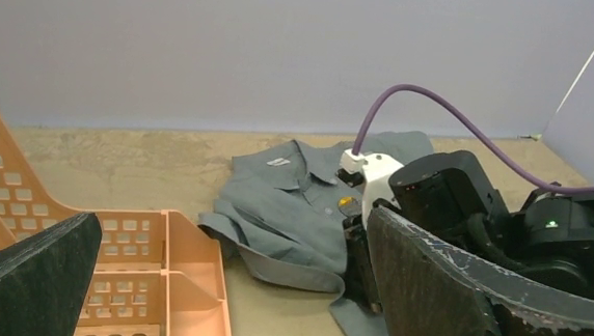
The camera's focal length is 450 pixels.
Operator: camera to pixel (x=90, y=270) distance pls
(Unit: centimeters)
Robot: 13.6 cm
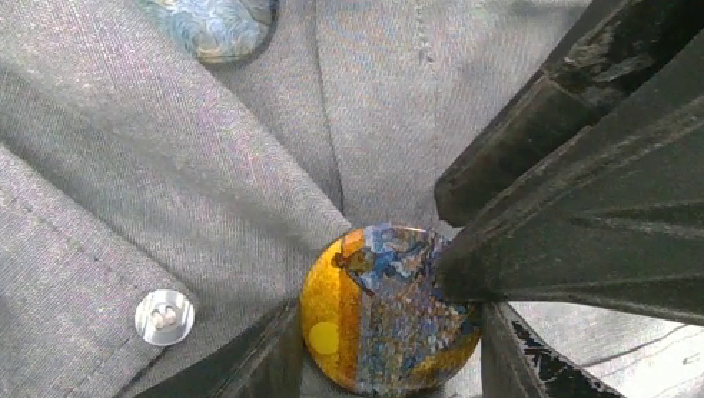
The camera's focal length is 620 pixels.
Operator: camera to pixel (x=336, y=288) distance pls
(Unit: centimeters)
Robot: 14.1 cm
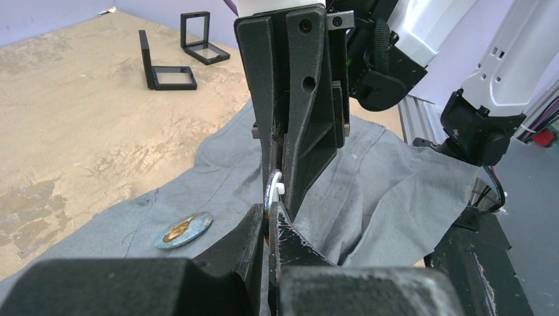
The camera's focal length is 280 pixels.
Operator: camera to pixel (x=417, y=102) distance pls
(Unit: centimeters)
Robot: 67.6 cm
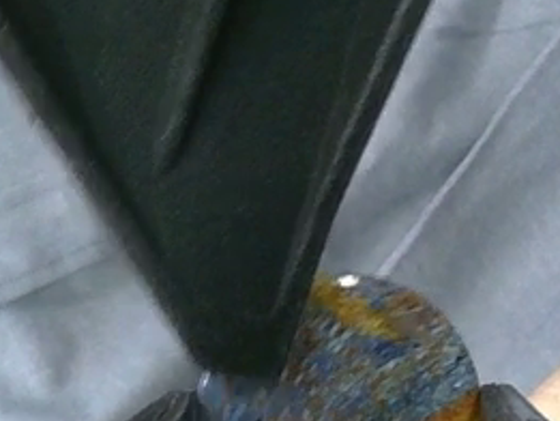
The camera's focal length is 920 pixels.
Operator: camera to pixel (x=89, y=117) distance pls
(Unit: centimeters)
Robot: 11.7 cm
